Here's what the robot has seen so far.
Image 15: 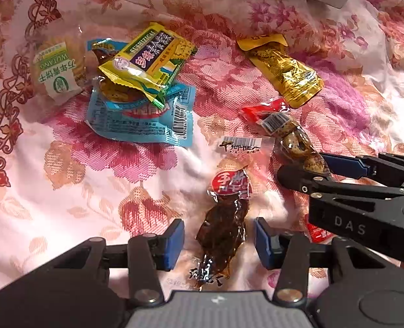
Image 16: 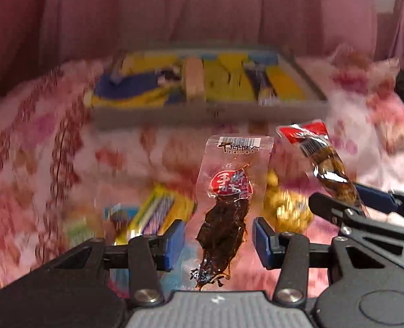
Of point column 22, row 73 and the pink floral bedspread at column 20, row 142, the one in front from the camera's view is the pink floral bedspread at column 20, row 142.
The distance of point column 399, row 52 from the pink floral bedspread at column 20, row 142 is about 106.5 cm.
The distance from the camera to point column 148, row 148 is 31.5 cm.
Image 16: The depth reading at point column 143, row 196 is 30.2 cm.
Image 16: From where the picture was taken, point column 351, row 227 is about 12.8 cm away.
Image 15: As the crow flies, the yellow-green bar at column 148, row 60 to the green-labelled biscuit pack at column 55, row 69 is 7.6 cm.
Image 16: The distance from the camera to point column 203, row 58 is 48.7 cm.
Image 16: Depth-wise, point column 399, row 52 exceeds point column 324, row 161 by 38.0 cm.
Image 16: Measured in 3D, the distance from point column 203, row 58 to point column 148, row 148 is 27.7 cm.
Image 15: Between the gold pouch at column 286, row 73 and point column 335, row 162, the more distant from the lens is the gold pouch at column 286, row 73.
